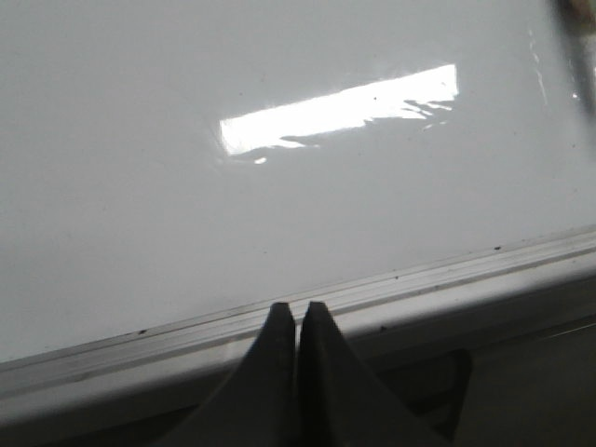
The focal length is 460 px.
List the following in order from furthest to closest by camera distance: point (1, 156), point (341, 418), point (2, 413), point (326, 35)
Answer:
point (326, 35) > point (1, 156) > point (2, 413) > point (341, 418)

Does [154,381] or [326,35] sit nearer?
[154,381]

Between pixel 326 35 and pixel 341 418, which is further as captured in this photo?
pixel 326 35

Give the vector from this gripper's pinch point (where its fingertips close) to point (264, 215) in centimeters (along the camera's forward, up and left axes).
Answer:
(5.5, 2.9, 1.3)

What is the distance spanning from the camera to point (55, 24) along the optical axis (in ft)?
0.559

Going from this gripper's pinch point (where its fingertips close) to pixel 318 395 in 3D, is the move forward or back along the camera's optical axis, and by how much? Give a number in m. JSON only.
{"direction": "back", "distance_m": 0.040}

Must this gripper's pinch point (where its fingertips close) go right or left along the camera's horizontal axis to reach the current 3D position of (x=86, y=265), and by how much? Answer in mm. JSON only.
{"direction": "left", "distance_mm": 71}

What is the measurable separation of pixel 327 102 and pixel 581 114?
11.4 centimetres

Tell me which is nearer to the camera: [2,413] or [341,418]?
[341,418]

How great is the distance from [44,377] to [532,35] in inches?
9.14

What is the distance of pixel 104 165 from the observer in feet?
0.540

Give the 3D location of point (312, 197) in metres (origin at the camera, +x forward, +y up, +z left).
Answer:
(0.176, 0.003, -0.005)

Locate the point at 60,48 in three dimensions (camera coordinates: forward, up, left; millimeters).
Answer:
(168, 57, 86)

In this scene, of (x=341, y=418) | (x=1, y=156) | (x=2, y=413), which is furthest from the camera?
(x=1, y=156)

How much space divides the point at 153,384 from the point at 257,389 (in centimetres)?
7.5

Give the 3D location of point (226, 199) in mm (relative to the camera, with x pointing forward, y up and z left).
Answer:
(170, 2, 27)

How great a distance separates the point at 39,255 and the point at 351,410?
127mm

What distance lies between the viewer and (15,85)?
0.162 m

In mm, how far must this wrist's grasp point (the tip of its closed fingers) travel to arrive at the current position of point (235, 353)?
34

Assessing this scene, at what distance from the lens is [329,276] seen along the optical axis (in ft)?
0.548

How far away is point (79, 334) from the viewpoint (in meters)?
0.151

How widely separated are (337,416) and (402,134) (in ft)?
0.453

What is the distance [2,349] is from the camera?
14.6 cm

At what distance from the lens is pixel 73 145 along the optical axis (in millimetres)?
164

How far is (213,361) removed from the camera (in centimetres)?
14.1

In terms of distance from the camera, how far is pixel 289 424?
90 millimetres

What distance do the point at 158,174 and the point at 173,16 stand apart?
0.209 feet
